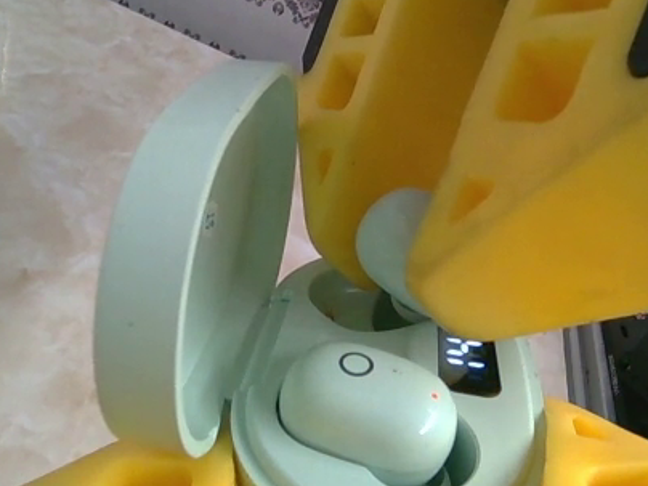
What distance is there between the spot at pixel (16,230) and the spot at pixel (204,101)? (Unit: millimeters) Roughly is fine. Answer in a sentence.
The straight-line distance between the spot at pixel (16,230) and the spot at pixel (204,101) is 378 mm.
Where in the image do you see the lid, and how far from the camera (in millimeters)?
(177,268), 60 mm
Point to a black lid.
I don't see the black lid anywhere in the frame.
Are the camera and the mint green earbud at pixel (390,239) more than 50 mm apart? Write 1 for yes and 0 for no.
1
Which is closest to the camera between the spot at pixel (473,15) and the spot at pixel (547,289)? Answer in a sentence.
Of the two, the spot at pixel (473,15) and the spot at pixel (547,289), the one nearest the camera is the spot at pixel (547,289).
